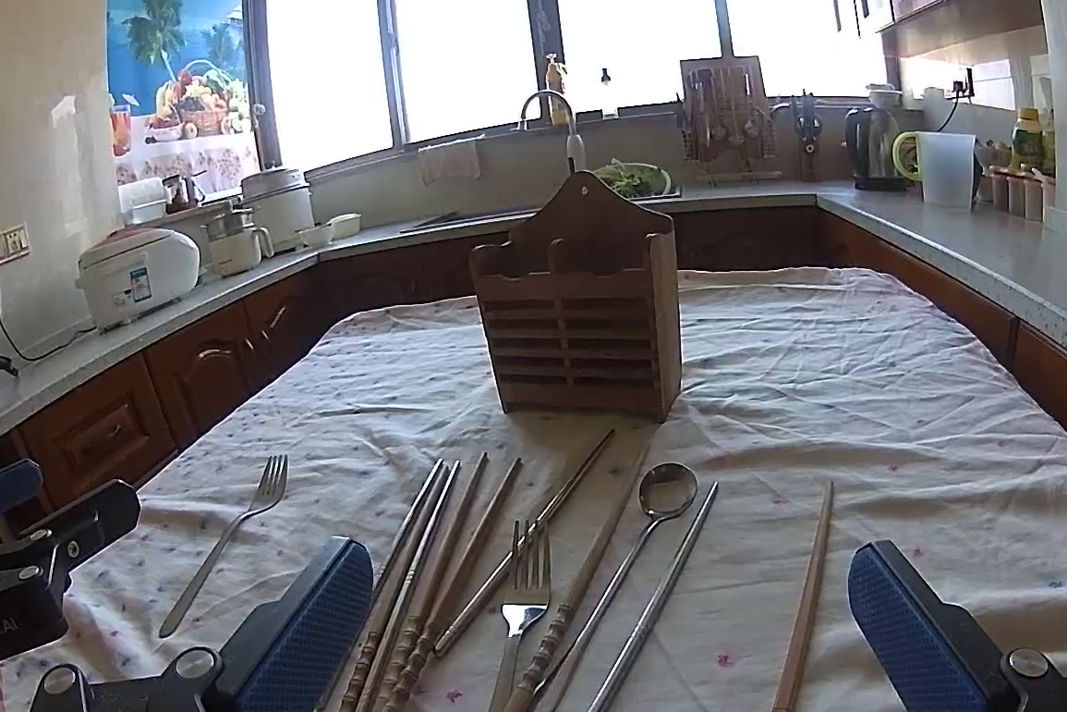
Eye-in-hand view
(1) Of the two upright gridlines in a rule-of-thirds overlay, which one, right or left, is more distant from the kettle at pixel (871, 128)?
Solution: left
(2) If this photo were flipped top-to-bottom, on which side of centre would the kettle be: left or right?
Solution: right
